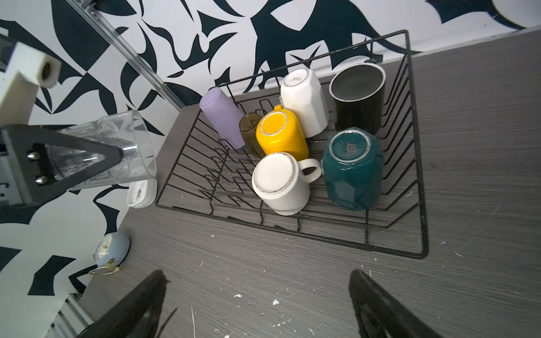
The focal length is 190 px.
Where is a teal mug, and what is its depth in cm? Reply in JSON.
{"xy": [352, 162], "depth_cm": 22.5}
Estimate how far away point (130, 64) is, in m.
0.713
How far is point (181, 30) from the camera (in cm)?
57.6
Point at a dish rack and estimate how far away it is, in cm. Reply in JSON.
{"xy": [226, 191], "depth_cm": 44.6}
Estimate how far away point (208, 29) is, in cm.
55.1
